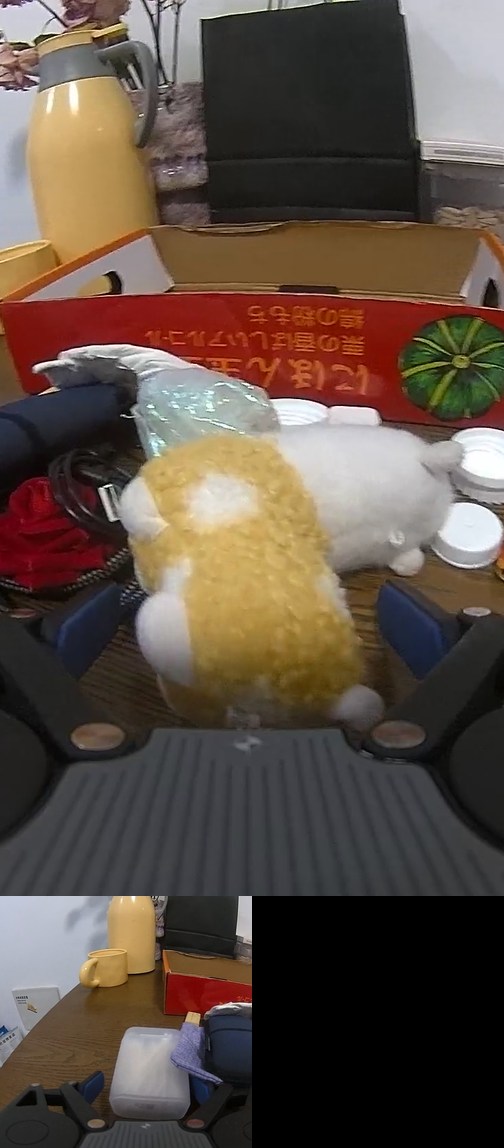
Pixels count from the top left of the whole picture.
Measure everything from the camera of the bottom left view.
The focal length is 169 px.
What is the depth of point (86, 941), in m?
0.653
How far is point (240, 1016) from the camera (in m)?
0.207
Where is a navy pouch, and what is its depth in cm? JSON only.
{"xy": [237, 1049], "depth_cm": 13.5}
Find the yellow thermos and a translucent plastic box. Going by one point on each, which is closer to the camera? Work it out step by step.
Yellow thermos: pixel (132, 931), depth: about 37.8 cm
Translucent plastic box: pixel (151, 1074), depth: about 13.0 cm
Depths: 13.0 < 37.8
Closer: translucent plastic box
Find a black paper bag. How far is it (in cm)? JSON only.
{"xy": [200, 913], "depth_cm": 45.0}
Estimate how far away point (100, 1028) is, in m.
0.248
